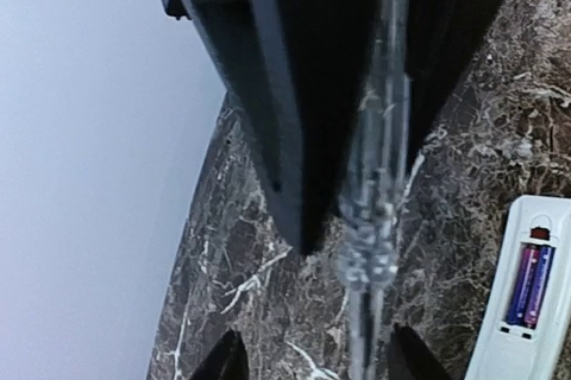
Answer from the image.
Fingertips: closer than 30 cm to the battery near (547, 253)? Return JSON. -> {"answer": true}
